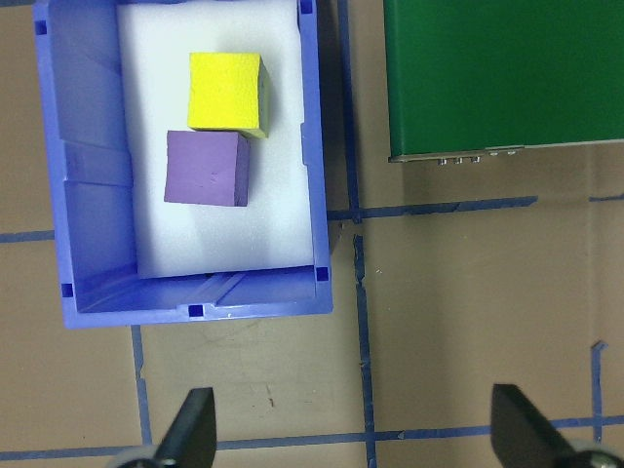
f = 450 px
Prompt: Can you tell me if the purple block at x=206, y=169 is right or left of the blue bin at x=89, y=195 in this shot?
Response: right

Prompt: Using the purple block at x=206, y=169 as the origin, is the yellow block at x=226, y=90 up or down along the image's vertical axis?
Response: up

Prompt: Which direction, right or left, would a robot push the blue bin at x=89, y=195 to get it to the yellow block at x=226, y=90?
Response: right

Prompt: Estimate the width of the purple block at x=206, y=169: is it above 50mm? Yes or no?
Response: yes

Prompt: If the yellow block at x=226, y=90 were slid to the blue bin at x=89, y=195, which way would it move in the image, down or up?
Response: down

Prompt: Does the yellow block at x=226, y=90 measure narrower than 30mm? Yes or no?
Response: no

